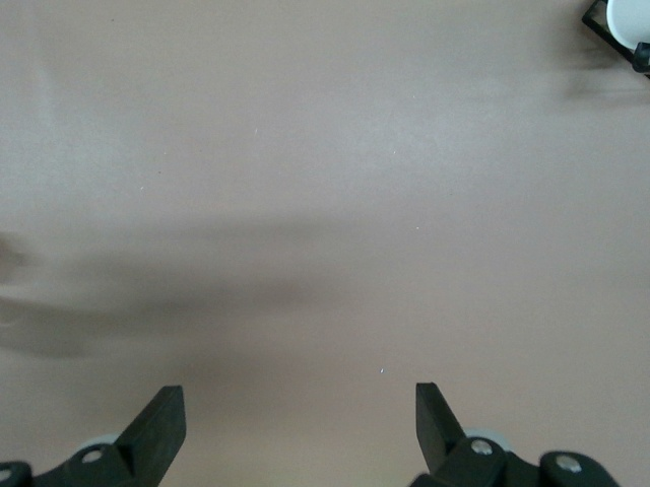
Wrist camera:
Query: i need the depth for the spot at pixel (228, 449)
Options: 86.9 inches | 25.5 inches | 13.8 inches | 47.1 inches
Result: 25.5 inches
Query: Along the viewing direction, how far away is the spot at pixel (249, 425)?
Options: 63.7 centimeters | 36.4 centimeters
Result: 63.7 centimeters
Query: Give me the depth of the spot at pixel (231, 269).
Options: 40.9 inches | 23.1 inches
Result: 23.1 inches
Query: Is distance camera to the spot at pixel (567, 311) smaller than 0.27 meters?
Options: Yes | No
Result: No
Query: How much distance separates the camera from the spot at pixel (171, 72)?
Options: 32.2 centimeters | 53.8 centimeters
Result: 53.8 centimeters
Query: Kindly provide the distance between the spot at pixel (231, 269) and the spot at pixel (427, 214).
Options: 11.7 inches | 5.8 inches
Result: 11.7 inches
